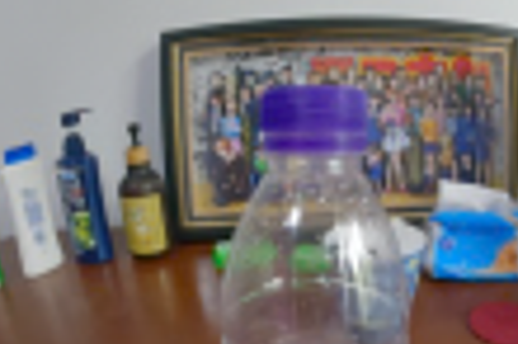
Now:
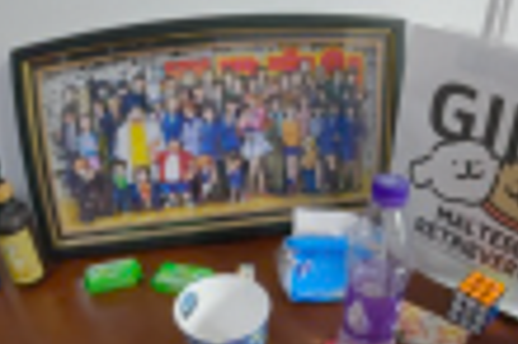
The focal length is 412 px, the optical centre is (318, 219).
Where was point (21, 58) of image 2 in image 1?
[170, 42]
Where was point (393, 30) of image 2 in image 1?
[514, 40]
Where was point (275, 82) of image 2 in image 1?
[413, 82]
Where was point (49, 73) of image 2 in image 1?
[197, 58]
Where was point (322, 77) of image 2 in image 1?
[455, 81]
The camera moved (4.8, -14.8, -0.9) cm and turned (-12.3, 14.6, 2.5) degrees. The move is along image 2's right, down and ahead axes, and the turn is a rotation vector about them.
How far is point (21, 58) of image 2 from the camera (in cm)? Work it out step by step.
In image 1: (170, 42)
Lens distortion: too large to triangulate
Depth ≈ 43.6 cm
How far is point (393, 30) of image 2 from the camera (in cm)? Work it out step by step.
In image 1: (514, 40)
Lens distortion: too large to triangulate
Depth ≈ 58.1 cm
